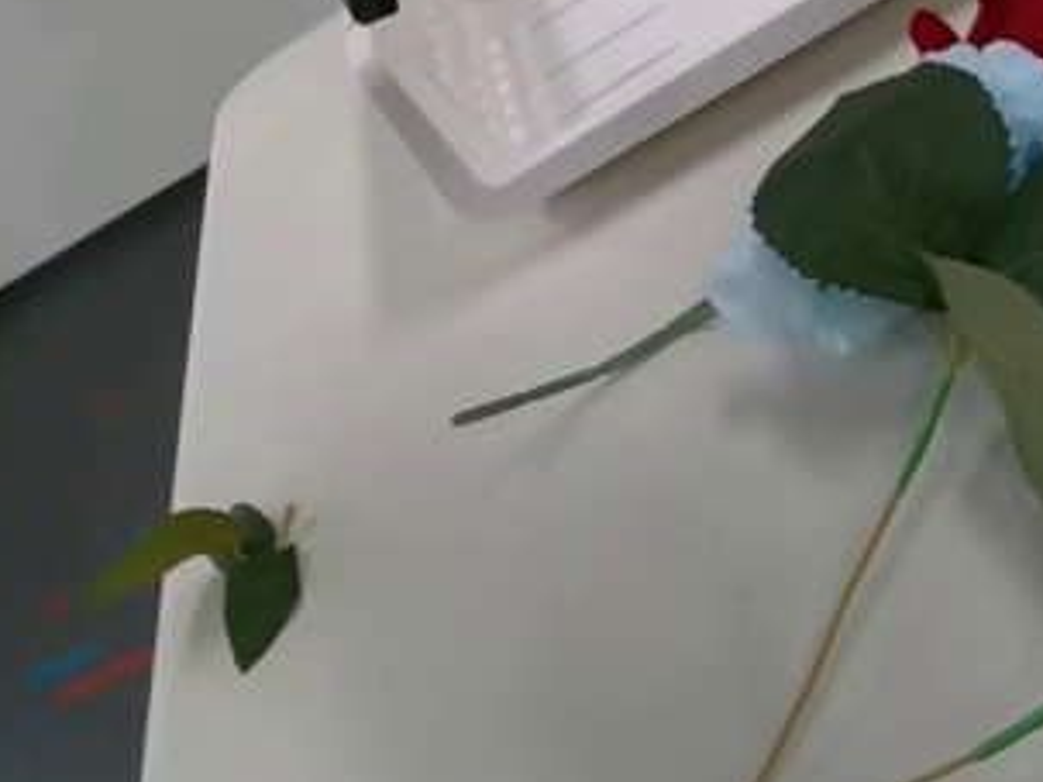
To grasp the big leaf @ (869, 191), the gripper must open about 6.9 cm.
